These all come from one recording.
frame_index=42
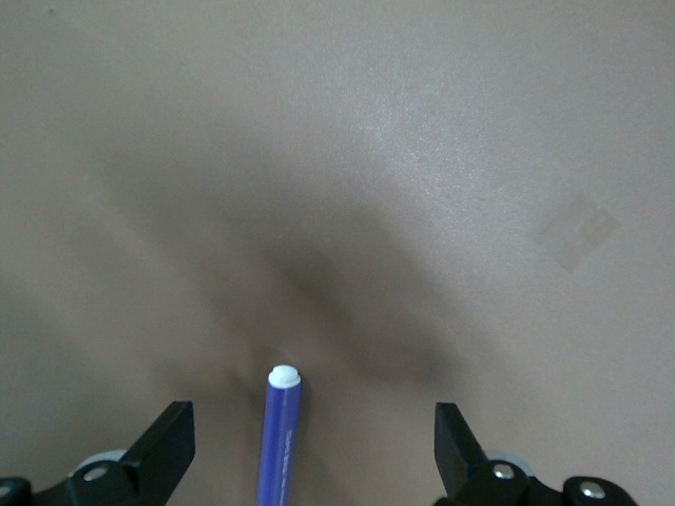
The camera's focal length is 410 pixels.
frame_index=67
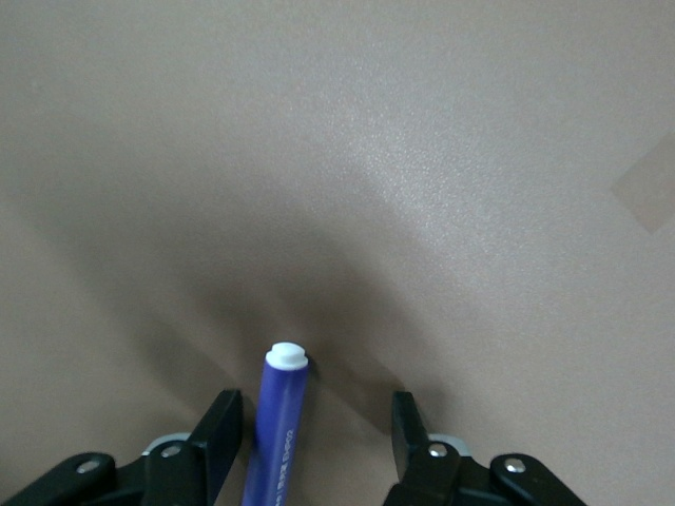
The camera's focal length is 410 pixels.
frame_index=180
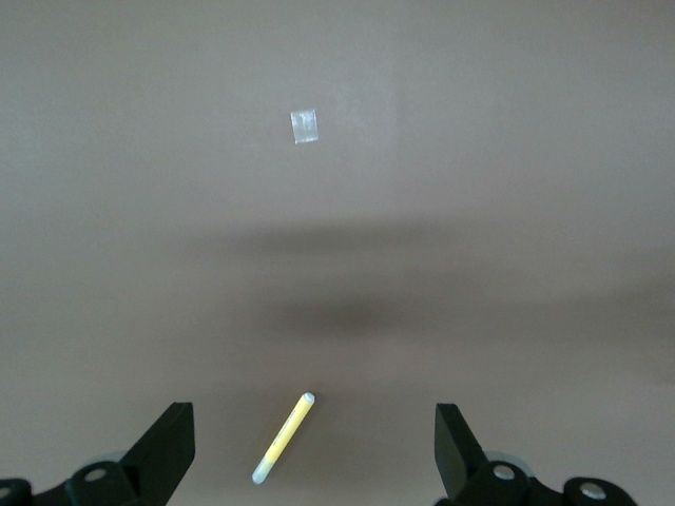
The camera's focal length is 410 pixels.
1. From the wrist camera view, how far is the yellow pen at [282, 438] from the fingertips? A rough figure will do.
14 inches
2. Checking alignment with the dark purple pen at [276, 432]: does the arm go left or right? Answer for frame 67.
left
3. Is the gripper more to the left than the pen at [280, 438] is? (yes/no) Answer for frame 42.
no
